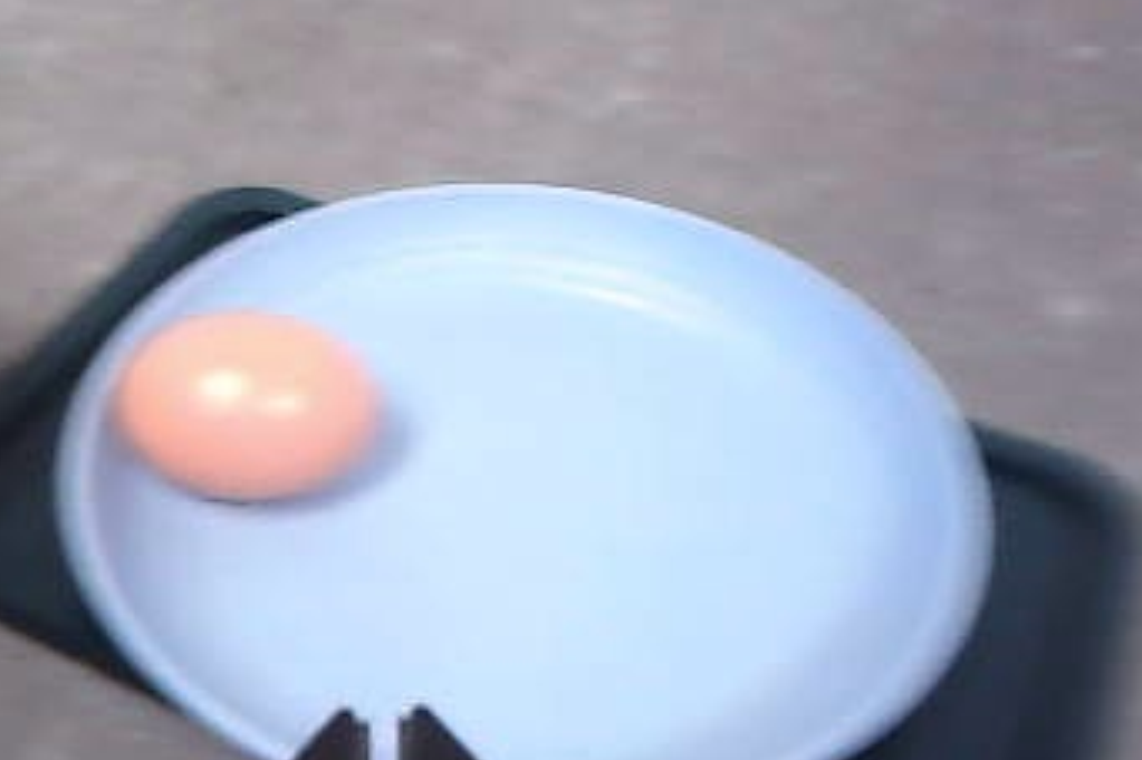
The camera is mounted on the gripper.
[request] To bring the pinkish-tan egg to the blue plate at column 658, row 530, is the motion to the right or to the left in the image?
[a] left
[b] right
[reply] [b] right
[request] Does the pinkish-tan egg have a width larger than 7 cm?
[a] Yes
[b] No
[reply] [b] No
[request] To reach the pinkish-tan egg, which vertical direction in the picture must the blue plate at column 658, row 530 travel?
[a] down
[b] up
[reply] [b] up
